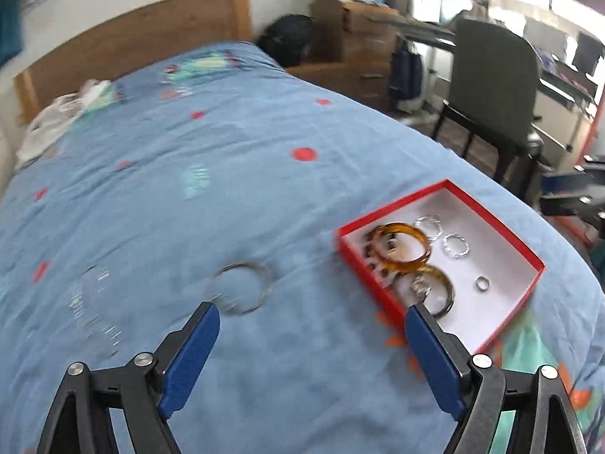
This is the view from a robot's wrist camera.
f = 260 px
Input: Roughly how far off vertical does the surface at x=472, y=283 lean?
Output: Approximately 86°.
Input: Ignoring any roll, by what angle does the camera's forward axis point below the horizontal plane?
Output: Approximately 46°.
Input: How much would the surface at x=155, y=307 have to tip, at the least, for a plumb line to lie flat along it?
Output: Approximately 90°.
